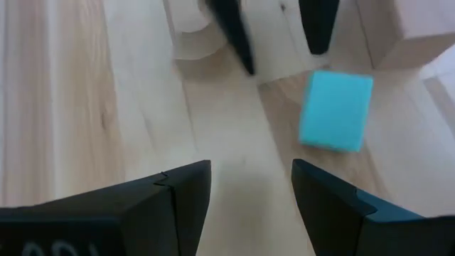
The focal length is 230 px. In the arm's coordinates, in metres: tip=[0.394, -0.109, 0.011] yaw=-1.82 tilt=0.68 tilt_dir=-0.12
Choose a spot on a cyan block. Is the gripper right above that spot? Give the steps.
Cyan block: pixel (335, 109)
Where the gripper would land: (252, 176)
Offset right in the image ≈ 0.044 m
Offset up in the image ≈ 0.030 m
Image right, in the arm's axes = (cos(yaw), sin(yaw)) = (cos(-1.82), sin(-1.82)) = (-0.247, -0.969)
Image up, in the arm's axes = (-sin(yaw), cos(yaw)) = (0.969, -0.247)
Move = offset right · image right + offset up · image up = 0.044 · (-0.247, -0.969) + 0.030 · (0.969, -0.247) = (0.018, -0.050) m
Goal = tip + move = (0.394, -0.109) + (0.018, -0.050) = (0.412, -0.159) m
Distance to move = √(0.018² + (-0.050)²) = 0.053 m
Lined up (within 0.02 m)? 0.053 ≥ 0.02, so no
